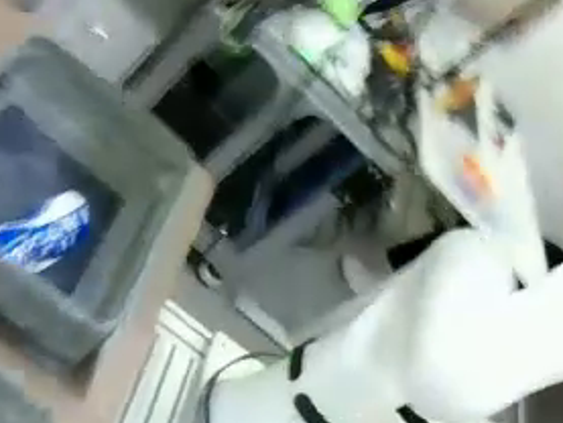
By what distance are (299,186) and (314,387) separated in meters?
1.53

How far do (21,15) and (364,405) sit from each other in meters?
0.60

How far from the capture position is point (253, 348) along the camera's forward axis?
2.15m

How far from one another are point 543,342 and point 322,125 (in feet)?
5.56

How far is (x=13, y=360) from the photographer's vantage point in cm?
57.0

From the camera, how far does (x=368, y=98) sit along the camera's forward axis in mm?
1872

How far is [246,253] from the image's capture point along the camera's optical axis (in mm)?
2127

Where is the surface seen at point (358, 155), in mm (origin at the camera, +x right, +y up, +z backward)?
(206, 151, -1956)

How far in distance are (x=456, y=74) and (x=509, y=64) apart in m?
1.03

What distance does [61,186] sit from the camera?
0.72 m

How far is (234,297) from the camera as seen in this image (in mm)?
2229

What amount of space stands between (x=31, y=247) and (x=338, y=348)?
0.34m

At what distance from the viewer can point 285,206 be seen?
2.26 m

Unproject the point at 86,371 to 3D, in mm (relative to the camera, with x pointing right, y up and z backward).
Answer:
(-171, -139, -620)

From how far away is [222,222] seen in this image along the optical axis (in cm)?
216.8

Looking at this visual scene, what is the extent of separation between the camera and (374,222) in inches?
124.25

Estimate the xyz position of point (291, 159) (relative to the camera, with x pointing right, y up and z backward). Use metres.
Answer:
(0.035, 0.168, -2.379)
